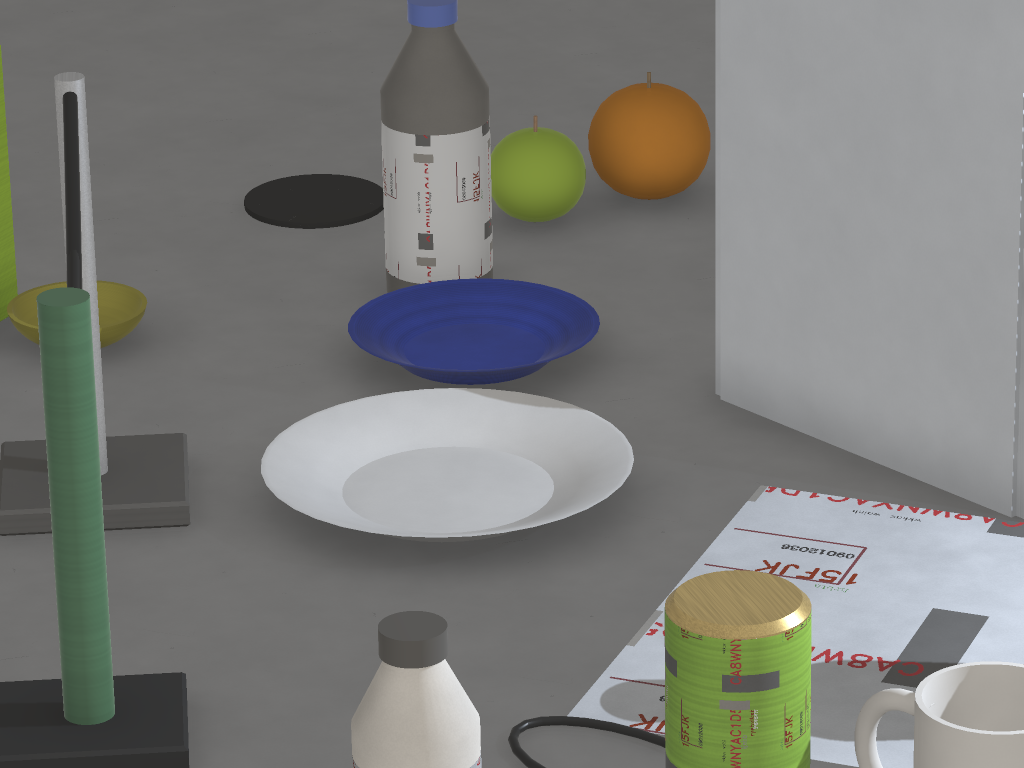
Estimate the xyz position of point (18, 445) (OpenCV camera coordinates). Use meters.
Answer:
(-0.274, 0.034, 2.359)

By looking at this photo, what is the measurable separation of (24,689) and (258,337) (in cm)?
50.2

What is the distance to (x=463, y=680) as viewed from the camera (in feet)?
6.933

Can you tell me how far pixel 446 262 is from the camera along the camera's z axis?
2.570 m

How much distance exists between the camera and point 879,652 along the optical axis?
2.133 m

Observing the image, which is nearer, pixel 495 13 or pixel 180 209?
pixel 180 209

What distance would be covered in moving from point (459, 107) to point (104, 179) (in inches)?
14.18

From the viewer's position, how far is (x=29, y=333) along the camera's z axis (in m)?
2.508

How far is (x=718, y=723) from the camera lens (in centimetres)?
190.2

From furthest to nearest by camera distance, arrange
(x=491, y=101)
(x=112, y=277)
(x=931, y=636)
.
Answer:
1. (x=491, y=101)
2. (x=112, y=277)
3. (x=931, y=636)

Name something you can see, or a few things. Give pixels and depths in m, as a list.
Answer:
- plate (473, 328): 2.537 m
- bottle (415, 702): 1.819 m

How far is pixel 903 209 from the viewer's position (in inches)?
89.81

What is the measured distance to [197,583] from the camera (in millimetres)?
2224

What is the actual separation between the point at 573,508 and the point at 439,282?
33.8 centimetres

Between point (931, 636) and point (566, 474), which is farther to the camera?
point (566, 474)

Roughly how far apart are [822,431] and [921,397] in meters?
0.087

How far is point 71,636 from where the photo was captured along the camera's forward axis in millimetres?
2026

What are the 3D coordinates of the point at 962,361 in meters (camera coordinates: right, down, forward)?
(0.241, -0.012, 2.278)
